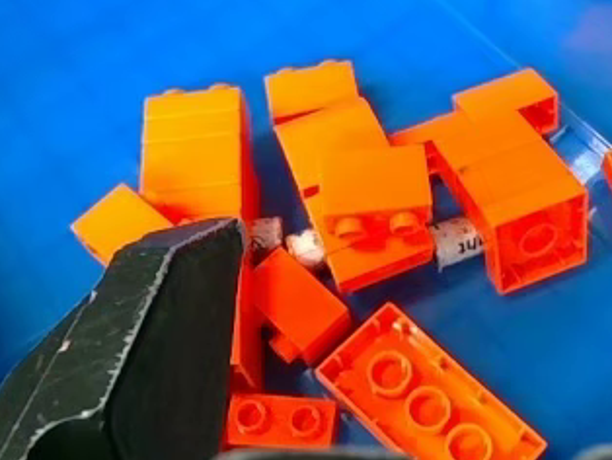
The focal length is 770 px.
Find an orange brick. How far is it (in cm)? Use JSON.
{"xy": [119, 219], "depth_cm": 19.6}
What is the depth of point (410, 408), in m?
0.191
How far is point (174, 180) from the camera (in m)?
0.214
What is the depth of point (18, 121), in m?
0.261
